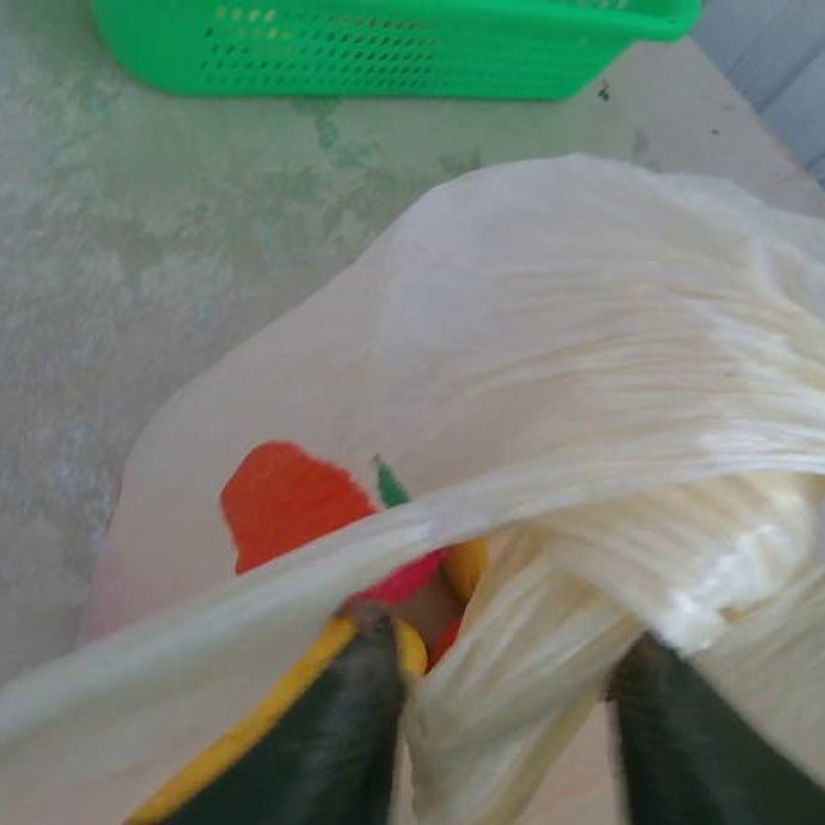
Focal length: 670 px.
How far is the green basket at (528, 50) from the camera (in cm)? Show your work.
Physical span: about 29.0 cm
Opposite edges: (112, 49), (624, 49)
Span in pixels = 624 - 112 = 512 px
Distance from the camera = focal length * physical span / span in pixels = 670 * 29.0 / 512 = 37.9 cm
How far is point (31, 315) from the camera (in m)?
0.28
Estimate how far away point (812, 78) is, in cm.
60.4
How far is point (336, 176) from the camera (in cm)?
37.1
